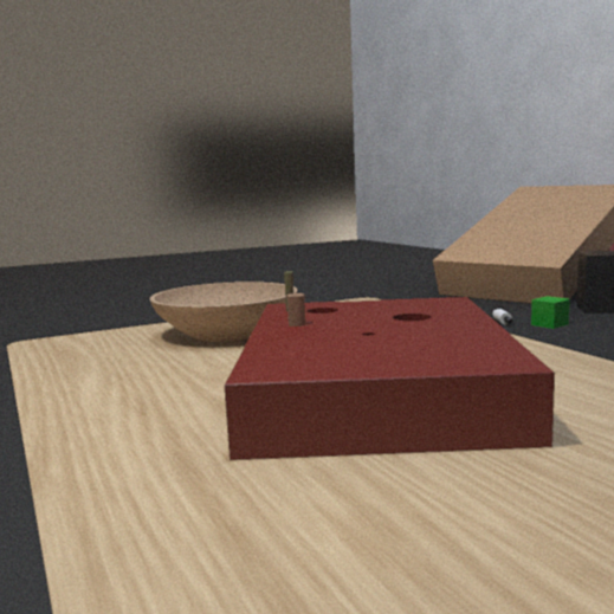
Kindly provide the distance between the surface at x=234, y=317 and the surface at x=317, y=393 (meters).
around 0.233 meters
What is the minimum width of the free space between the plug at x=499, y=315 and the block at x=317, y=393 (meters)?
around 0.075 meters
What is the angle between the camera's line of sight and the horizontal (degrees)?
around 11 degrees
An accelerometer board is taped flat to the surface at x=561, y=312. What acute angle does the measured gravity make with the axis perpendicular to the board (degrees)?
around 90 degrees
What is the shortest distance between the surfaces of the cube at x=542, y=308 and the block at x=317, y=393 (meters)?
around 0.095 meters
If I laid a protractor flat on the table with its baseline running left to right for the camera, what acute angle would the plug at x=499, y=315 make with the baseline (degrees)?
around 87 degrees
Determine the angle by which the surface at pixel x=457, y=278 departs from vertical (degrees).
around 19 degrees
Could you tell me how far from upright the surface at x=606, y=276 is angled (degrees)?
around 0 degrees
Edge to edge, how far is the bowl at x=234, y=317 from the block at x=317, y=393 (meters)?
around 0.017 meters
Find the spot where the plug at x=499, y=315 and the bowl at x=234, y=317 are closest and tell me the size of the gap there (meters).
around 0.185 meters
